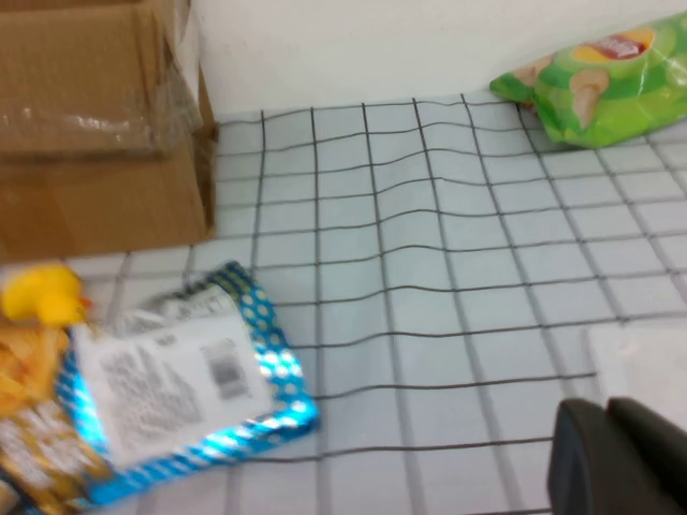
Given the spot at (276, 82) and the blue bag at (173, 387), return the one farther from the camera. the spot at (276, 82)
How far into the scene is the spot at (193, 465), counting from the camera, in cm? 35.4 centimeters
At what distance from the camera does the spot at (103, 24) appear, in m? 0.360 meters
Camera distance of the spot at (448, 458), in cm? 35.4 centimeters
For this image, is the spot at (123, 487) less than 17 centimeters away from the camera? no
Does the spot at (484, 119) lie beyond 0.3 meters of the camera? yes
